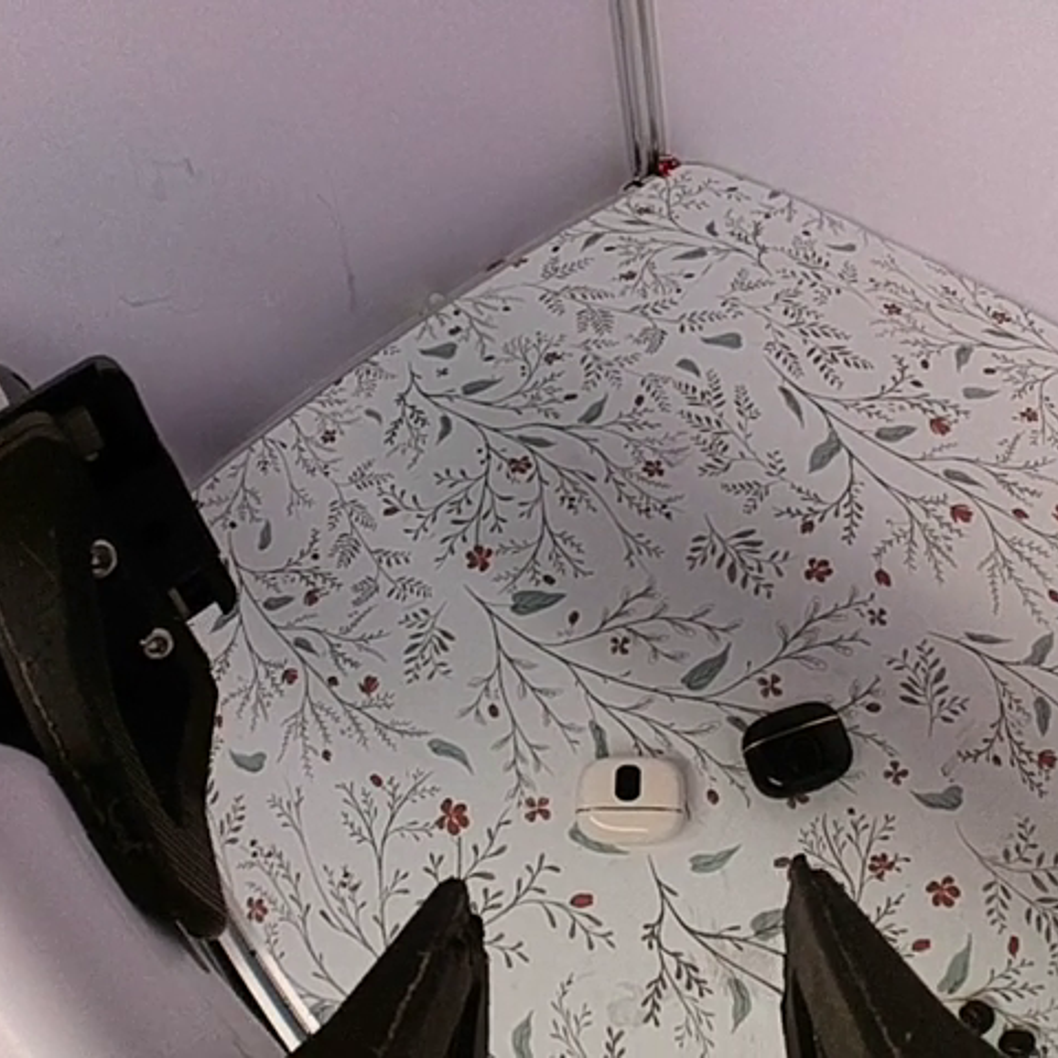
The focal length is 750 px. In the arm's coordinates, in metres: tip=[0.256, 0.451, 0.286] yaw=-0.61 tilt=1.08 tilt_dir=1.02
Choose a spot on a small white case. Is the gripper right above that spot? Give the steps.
Small white case: pixel (631, 803)
Where the gripper would land: (696, 975)
Offset right in the image ≈ -0.026 m
Offset up in the image ≈ 0.084 m
Image right, in the arm's axes = (cos(yaw), sin(yaw)) = (cos(-0.61), sin(-0.61)) = (0.820, -0.573)
Image up, in the arm's axes = (-sin(yaw), cos(yaw)) = (0.573, 0.820)
Move = offset right × image right + offset up × image up = -0.026 × (0.820, -0.573) + 0.084 × (0.573, 0.820) = (0.027, 0.084) m
New position = tip + move = (0.256, 0.451) + (0.027, 0.084) = (0.283, 0.535) m
Distance to move = √(0.027² + 0.084²) = 0.088 m
Lined up (within 0.02 m)? 0.088 ≥ 0.02, so no
